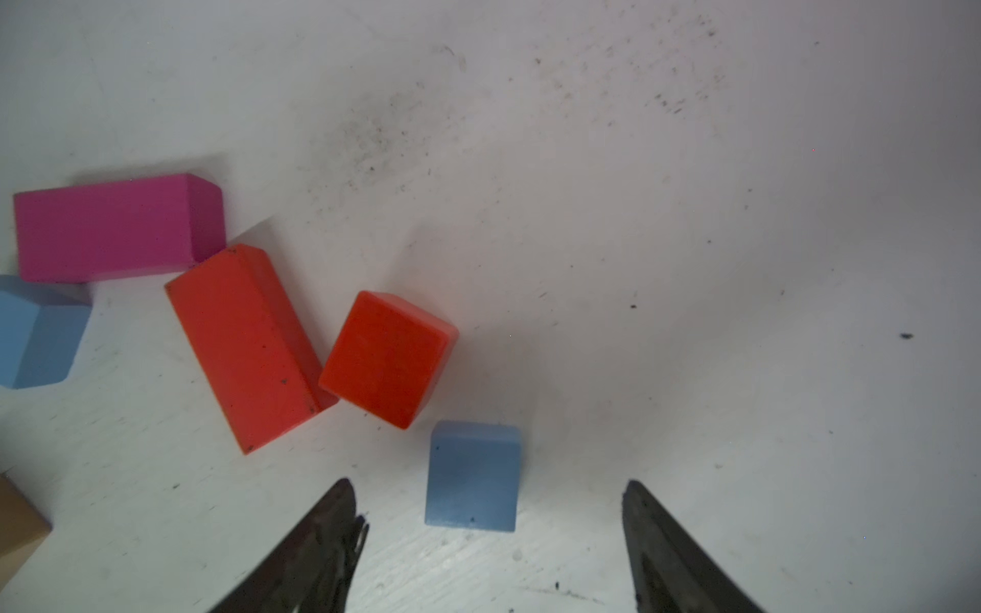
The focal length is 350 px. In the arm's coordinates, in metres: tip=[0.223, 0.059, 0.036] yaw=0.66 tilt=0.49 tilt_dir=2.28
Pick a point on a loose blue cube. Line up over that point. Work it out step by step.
Loose blue cube: pixel (474, 474)
Going straight down, the gripper lands at: (495, 470)
Offset right in the picture ≈ -0.007 m
Offset up in the picture ≈ -0.001 m
Picture right, in the arm's axes = (cos(yaw), sin(yaw)) = (cos(0.66), sin(0.66)) = (0.790, 0.613)
Picture up, in the arm's axes = (-sin(yaw), cos(yaw)) = (-0.613, 0.790)
Move = offset right · picture right + offset up · picture up = -0.007 · (0.790, 0.613) + (-0.001) · (-0.613, 0.790) = (-0.005, -0.005) m
Goal = tip + move = (0.223, 0.059) + (-0.005, -0.005) = (0.218, 0.054) m
Length of the move = √((-0.005)² + (-0.005)²) = 0.007 m
Lined up to begin with (within 0.02 m)? 0.007 < 0.02, so yes
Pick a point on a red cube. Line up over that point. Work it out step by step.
Red cube: pixel (387, 357)
Going straight down, the gripper lands at: (495, 470)
Offset right in the picture ≈ -0.033 m
Offset up in the picture ≈ 0.036 m
Picture right, in the arm's axes = (cos(yaw), sin(yaw)) = (cos(0.66), sin(0.66)) = (0.790, 0.613)
Picture up, in the arm's axes = (-sin(yaw), cos(yaw)) = (-0.613, 0.790)
Move = offset right · picture right + offset up · picture up = -0.033 · (0.790, 0.613) + 0.036 · (-0.613, 0.790) = (-0.048, 0.008) m
Goal = tip + move = (0.223, 0.059) + (-0.048, 0.008) = (0.175, 0.067) m
Length of the move = √((-0.048)² + 0.008²) = 0.049 m
Lined up to begin with (within 0.02 m)? 0.049 ≥ 0.02, so no
